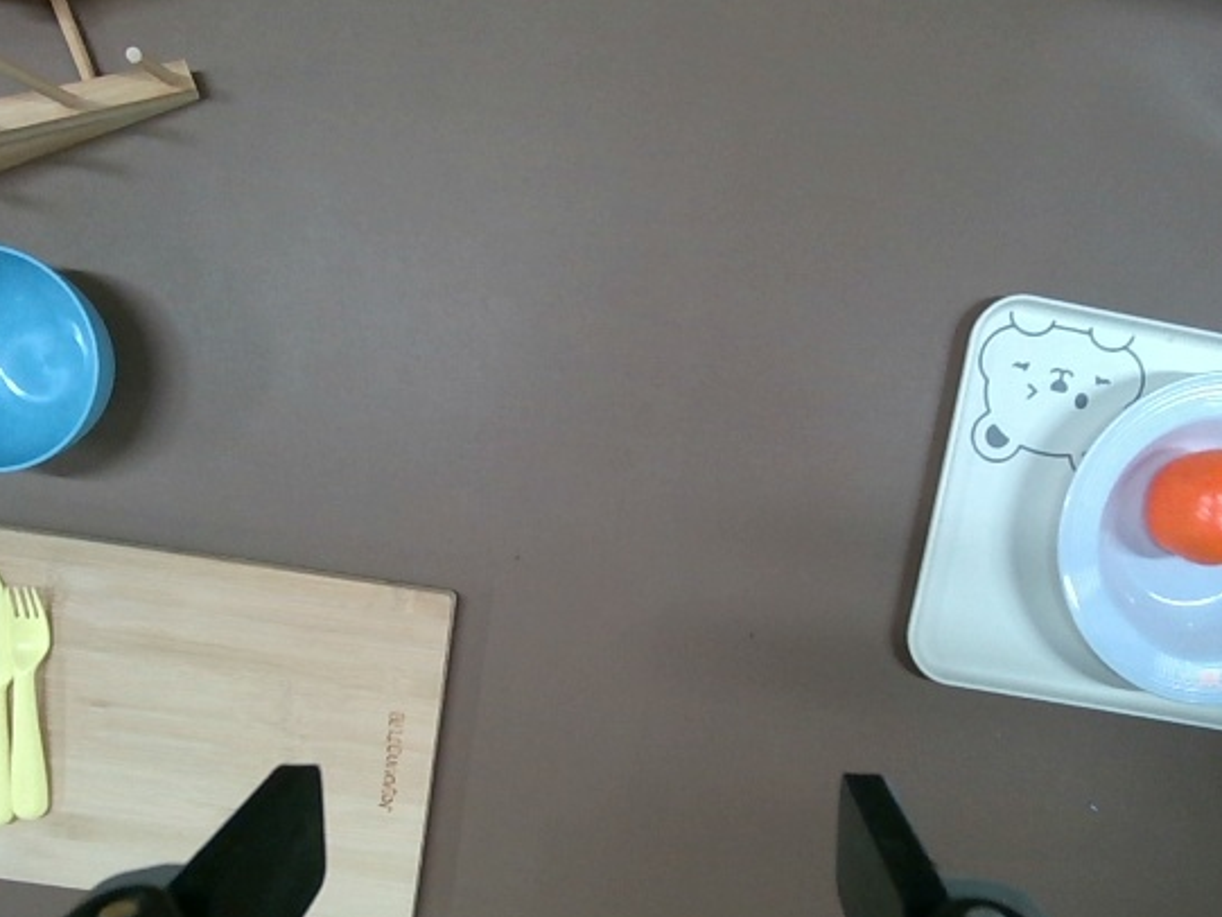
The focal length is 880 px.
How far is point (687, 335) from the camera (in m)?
0.581
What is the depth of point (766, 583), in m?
0.597
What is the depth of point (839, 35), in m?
0.569
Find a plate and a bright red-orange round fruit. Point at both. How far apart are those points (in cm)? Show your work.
Plate: at (1200, 633), depth ≈ 60.7 cm
Bright red-orange round fruit: at (1214, 509), depth ≈ 54.7 cm
Gap in the image plane ≈ 9.3 cm
Depth gap = 60.7 - 54.7 = 6.0 cm
Straight-line distance = √(gap in the image plane² + depth gap²) = √(9.3² + 6.0²) = 11.1 cm
